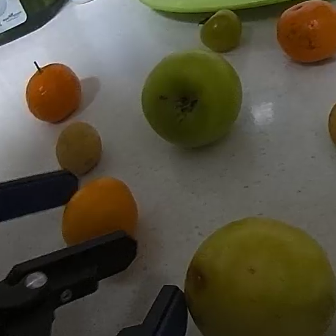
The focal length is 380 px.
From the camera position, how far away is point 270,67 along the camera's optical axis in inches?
8.87

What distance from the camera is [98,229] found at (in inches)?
6.26

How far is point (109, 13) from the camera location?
36.9 centimetres

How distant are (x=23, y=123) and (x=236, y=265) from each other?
23.5cm

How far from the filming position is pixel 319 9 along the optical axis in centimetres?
19.2

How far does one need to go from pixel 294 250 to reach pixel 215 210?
0.07 metres

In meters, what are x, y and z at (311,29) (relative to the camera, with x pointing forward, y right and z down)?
(0.191, 0.076, -0.079)

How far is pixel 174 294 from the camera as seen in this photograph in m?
0.11

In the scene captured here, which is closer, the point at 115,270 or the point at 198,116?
the point at 115,270

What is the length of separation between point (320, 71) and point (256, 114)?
0.05 meters

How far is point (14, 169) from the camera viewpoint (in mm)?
248

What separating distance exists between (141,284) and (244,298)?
74 millimetres

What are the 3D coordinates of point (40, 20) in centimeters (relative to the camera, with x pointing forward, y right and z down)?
(41.4, -16.2, -17.3)

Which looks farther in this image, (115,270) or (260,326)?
(115,270)

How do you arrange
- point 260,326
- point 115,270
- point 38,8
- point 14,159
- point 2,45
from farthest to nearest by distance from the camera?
1. point 2,45
2. point 38,8
3. point 14,159
4. point 115,270
5. point 260,326

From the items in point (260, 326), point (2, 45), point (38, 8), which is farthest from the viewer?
point (2, 45)

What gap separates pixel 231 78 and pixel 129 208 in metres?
0.08

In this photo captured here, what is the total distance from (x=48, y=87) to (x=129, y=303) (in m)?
0.15

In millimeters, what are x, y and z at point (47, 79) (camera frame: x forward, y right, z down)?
(243, -84, -59)

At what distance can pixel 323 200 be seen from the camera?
0.15 meters

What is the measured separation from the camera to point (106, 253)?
14.4 centimetres

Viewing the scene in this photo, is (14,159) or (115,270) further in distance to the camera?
(14,159)

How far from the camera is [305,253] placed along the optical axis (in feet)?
0.33
